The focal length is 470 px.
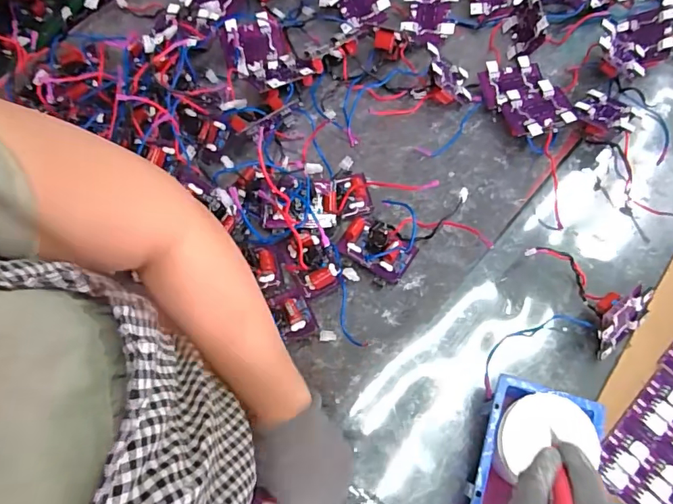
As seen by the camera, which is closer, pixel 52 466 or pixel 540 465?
pixel 52 466

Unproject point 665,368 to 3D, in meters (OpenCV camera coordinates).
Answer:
(0.400, 0.142, 0.536)

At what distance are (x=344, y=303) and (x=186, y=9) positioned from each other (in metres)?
0.54

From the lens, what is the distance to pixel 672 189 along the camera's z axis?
63.1 centimetres

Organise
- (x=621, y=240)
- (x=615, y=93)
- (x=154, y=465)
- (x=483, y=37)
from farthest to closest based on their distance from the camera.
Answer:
(x=483, y=37)
(x=615, y=93)
(x=621, y=240)
(x=154, y=465)

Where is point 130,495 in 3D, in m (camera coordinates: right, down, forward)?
(-0.100, 0.119, 0.241)

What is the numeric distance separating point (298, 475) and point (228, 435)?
10.2 centimetres

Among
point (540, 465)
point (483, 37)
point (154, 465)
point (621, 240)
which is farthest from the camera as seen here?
point (483, 37)

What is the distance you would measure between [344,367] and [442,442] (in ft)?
0.48

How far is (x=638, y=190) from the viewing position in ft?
2.10

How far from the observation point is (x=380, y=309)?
0.61m

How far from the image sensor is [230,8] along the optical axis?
80.6cm

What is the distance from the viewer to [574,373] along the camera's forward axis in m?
0.56

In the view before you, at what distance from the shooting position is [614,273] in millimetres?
605

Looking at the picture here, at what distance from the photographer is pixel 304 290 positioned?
62.2 centimetres

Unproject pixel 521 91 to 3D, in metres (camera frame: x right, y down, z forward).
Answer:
(0.279, -0.241, 0.681)

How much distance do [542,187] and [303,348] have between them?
407 mm

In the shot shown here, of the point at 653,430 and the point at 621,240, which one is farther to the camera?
the point at 621,240

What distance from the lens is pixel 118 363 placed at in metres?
0.26

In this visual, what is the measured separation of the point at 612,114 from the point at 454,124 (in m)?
0.23

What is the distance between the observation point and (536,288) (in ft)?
1.99

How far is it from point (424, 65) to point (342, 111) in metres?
0.17

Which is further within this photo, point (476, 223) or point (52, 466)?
point (476, 223)
